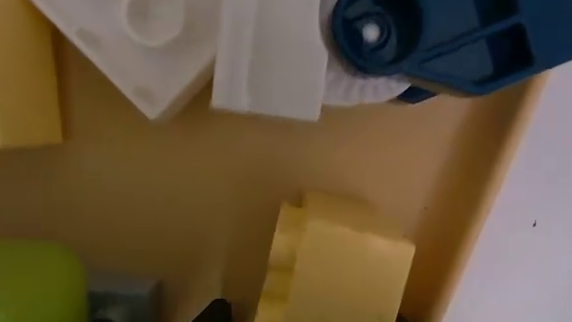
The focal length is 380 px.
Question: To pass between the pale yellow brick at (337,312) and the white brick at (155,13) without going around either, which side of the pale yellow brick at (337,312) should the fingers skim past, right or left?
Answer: left

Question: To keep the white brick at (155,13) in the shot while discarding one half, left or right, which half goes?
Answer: right

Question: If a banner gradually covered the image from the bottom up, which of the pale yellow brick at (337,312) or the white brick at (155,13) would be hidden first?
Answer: the pale yellow brick

